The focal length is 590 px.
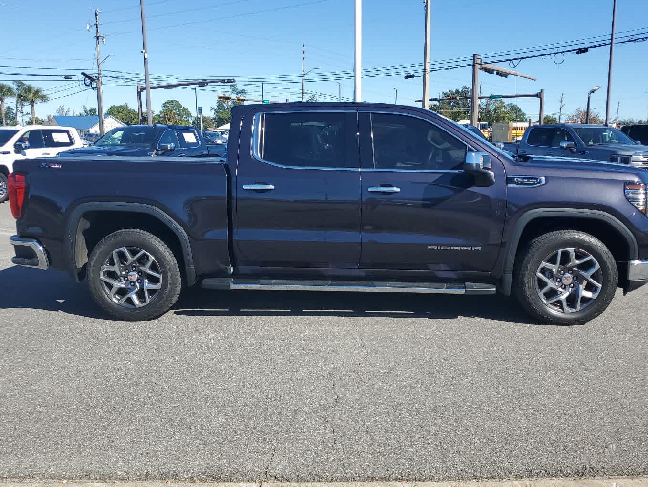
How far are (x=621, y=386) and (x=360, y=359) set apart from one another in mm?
1861

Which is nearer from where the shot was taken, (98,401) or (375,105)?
(98,401)

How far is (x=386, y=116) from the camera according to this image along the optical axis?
535cm

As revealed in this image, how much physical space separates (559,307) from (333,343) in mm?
2123

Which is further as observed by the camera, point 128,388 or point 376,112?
point 376,112

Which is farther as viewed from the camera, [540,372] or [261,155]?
[261,155]

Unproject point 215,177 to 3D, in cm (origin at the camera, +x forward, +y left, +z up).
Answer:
(527, 97, 59)

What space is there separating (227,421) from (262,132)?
9.10ft

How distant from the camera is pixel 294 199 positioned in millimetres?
5213

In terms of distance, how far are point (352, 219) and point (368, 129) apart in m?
0.85

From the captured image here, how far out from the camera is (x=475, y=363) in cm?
447

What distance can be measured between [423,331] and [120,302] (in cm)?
281

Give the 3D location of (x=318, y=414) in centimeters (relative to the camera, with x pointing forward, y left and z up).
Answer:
(369, 3, -108)

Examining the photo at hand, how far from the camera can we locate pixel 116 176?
5.37m

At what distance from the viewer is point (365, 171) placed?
5225 mm

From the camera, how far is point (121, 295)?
5541 mm

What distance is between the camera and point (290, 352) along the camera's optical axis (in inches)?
186

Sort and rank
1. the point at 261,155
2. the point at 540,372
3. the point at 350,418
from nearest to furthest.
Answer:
the point at 350,418 → the point at 540,372 → the point at 261,155

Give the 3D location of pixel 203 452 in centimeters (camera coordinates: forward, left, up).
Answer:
(326, 67, -116)

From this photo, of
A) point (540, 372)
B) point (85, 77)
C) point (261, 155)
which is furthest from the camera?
point (85, 77)

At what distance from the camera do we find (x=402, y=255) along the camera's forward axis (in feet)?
17.2

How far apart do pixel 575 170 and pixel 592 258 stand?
0.80 m

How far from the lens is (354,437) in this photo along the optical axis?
134 inches
